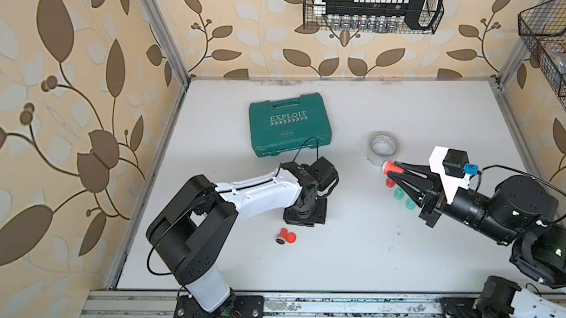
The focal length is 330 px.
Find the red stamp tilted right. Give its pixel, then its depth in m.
(280, 240), 0.849 m
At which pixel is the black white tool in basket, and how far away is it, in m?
(420, 8), 0.853 m
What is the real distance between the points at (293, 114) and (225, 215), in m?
0.62
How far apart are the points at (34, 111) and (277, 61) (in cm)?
71.6
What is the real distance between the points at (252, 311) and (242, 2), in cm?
83.9
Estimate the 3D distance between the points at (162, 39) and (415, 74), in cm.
89.9
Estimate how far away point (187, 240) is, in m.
0.46
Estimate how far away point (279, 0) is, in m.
1.01
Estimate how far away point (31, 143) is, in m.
0.63
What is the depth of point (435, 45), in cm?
114.3
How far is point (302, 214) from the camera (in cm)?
75.6
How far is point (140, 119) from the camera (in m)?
1.00
